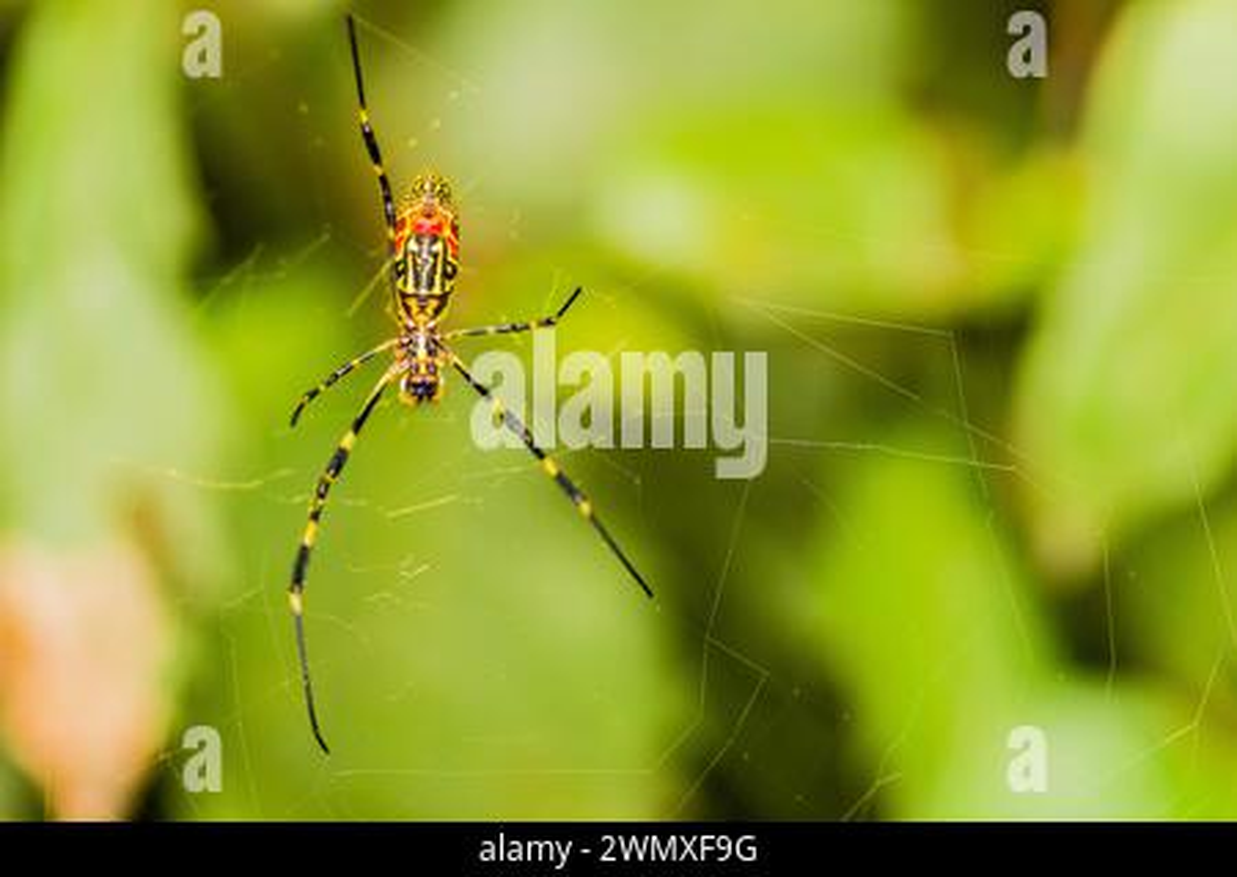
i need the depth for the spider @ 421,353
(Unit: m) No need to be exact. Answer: about 0.20 m
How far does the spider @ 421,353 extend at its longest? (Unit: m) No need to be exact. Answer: about 0.07 m
